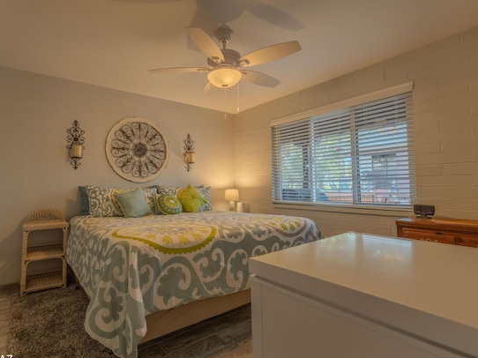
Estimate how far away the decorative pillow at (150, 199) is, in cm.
327.5
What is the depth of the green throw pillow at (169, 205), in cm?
318.0
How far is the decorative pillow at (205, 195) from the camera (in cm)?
368.8
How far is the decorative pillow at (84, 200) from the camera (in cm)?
309.0
